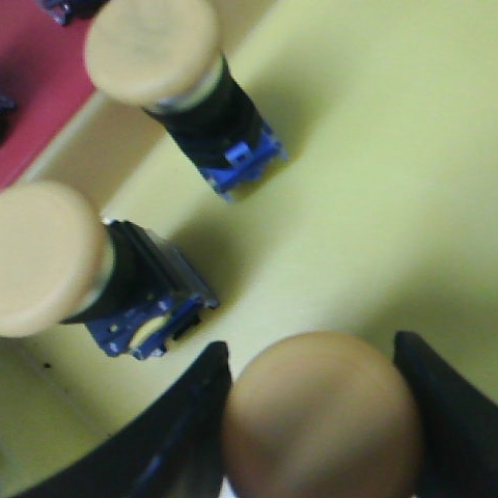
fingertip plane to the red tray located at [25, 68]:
0.149 metres
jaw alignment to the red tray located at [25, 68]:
left by 0.133 metres, then up by 0.060 metres
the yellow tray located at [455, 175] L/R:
right
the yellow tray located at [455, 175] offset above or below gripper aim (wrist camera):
up by 0.027 metres
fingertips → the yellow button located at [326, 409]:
0.028 metres
